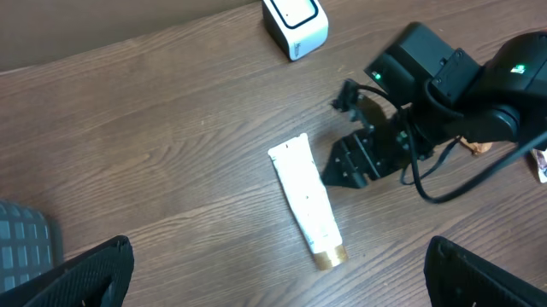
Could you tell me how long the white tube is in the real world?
21.7cm.
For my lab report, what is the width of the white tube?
6.3cm.
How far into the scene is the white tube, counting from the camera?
48.1cm.
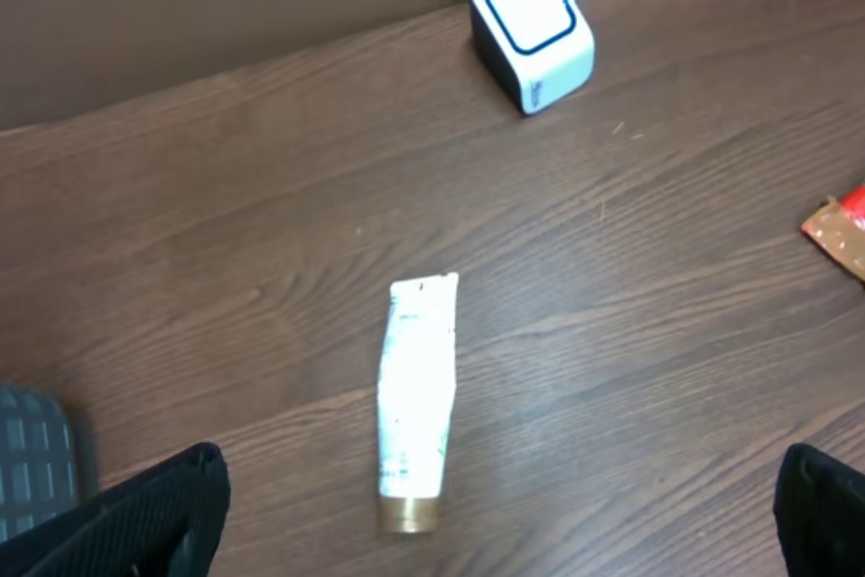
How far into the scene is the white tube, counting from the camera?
44.8cm.
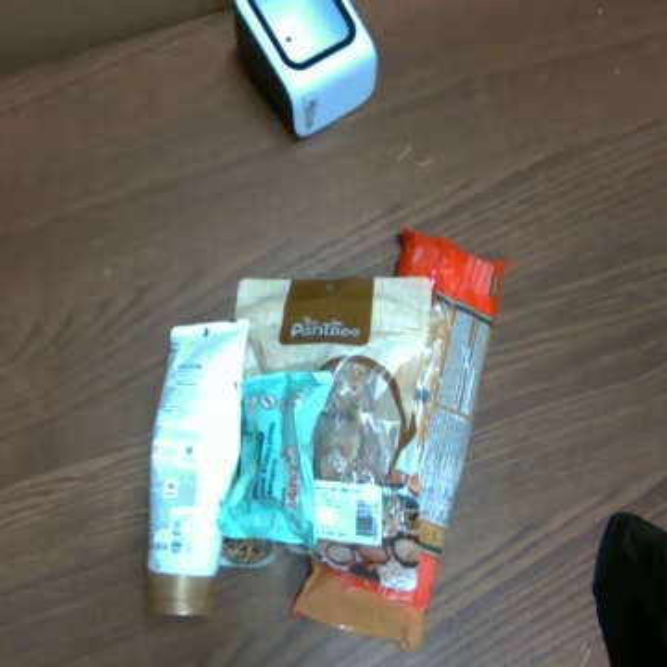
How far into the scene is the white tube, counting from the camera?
45.1cm.
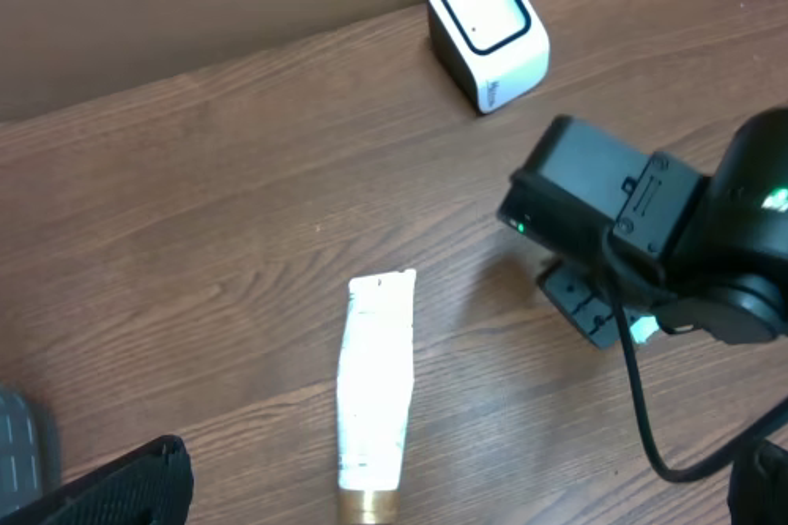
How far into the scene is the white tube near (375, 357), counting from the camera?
44.7cm.
